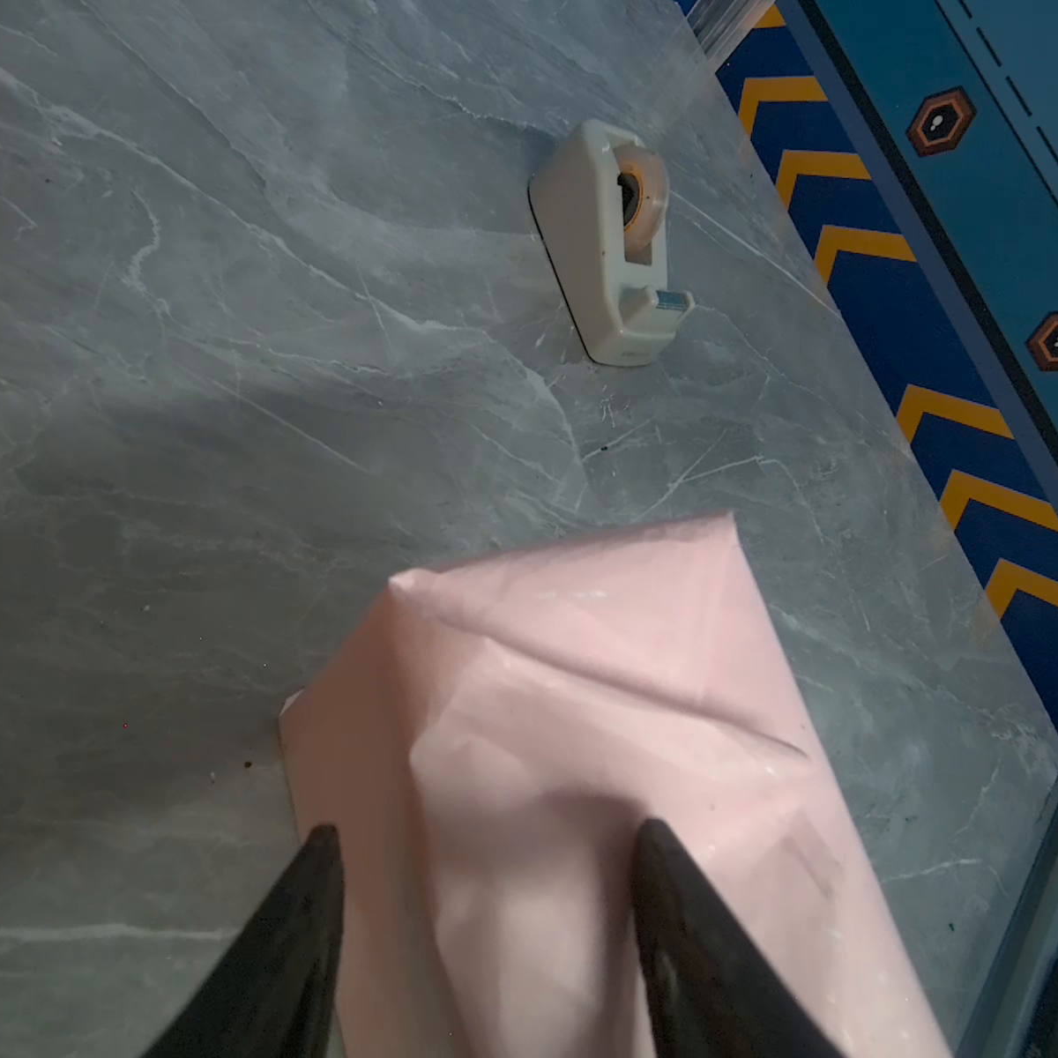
Let's figure out how wide the small beige tape dispenser at (601, 185) is.
A) 61 mm
B) 128 mm
A) 61 mm
